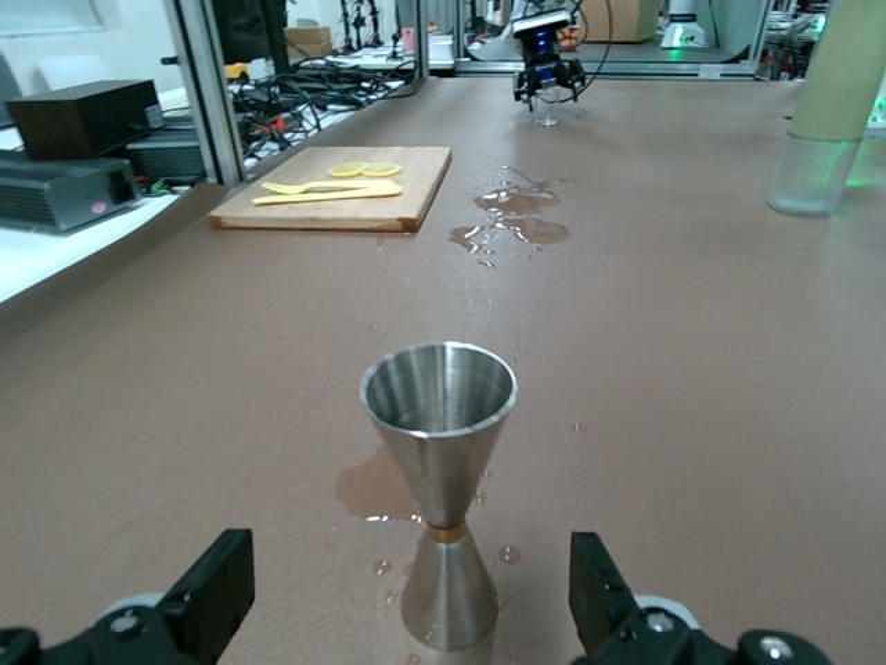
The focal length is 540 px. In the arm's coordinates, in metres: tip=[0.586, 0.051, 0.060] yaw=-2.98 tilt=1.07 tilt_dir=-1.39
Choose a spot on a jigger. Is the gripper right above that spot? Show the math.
Jigger: at (438, 398)
Going straight down, the gripper lands at: (430, 662)
Gap right in the picture ≈ 0.008 m
Gap up in the picture ≈ 0.039 m
Picture right, in the arm's axes = (cos(yaw), sin(yaw)) = (cos(-2.98), sin(-2.98)) = (-0.987, -0.161)
Picture up, in the arm's axes = (-sin(yaw), cos(yaw)) = (0.161, -0.987)
Move = gap right × picture right + gap up × picture up = 0.008 × (-0.987, -0.161) + 0.039 × (0.161, -0.987) = (-0.002, -0.040) m
Goal = tip + move = (0.586, 0.051) + (-0.002, -0.040) = (0.584, 0.011) m
Length of the move = √((-0.002)² + (-0.040)²) = 0.040 m
Lined up (within 0.02 m)? 0.040 ≥ 0.02, so no
